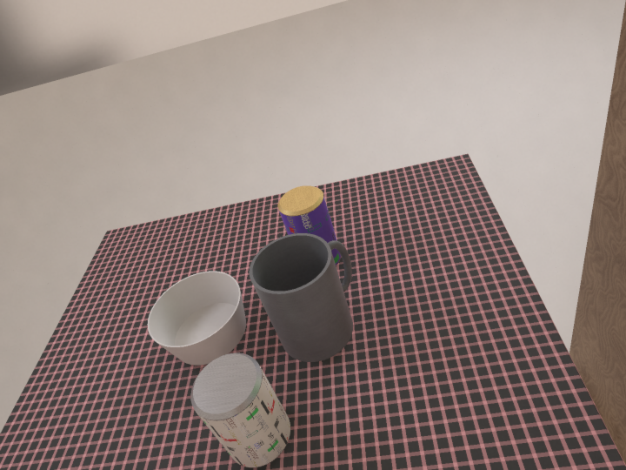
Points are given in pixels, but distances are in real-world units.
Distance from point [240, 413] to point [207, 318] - 26.9cm
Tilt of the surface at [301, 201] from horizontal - 0 deg
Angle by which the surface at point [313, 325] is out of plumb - 0 deg
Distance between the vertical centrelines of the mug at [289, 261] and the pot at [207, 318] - 15.9cm
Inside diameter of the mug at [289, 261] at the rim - 9.1cm
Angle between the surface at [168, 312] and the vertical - 12 deg
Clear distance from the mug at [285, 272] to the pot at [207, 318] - 4.4cm
